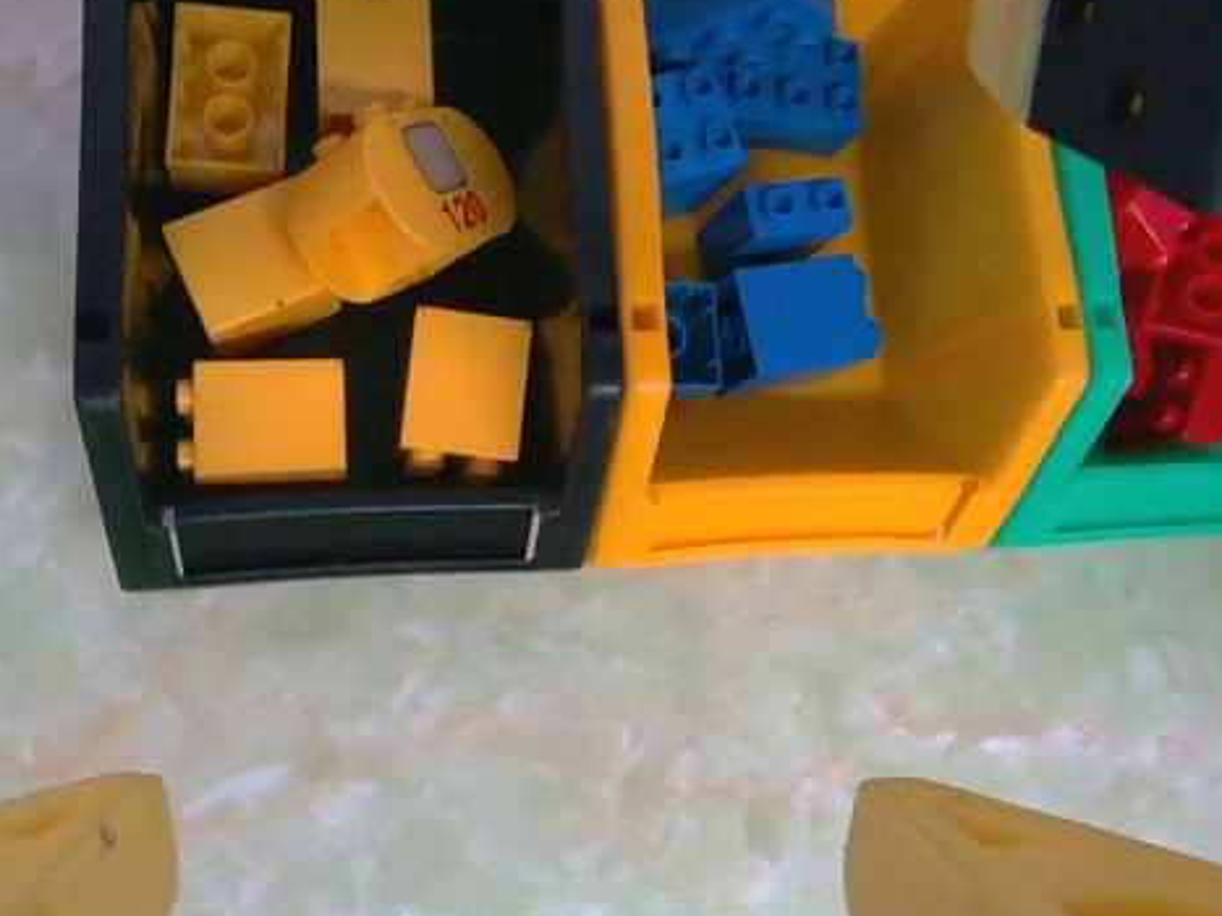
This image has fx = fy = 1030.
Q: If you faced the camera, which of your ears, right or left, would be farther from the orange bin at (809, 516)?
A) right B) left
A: A) right
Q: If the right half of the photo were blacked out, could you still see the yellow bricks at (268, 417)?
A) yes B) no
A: A) yes
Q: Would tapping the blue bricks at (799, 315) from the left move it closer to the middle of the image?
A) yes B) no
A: B) no
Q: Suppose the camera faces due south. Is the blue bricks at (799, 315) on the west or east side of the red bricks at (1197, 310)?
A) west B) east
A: B) east
